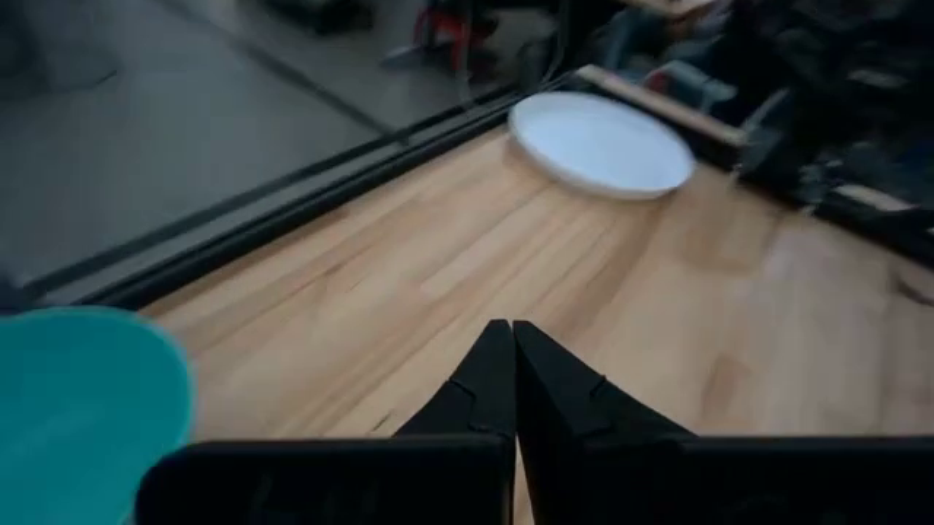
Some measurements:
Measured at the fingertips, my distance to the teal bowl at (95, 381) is 315 millimetres.
